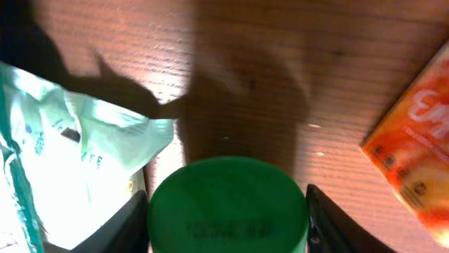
To crop the green glove package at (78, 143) out of this picture while leaving the green-lidded jar in, which edge, right or left, should the crop come from? Left.
In top-left-origin pixel coordinates, would checking whether the y of the wipes packet at (405, 146) is below the y of the green-lidded jar numerically return true? Yes.
I want a half-size crop that excludes the wipes packet at (405, 146). Which half do I discard, left or right? Right.
Suppose the camera faces due south. Is the wipes packet at (405, 146) on the west or east side of the green-lidded jar? West.
Which image half, right or left, should the arm drop a lid in so it shares a side with the green glove package? Left.
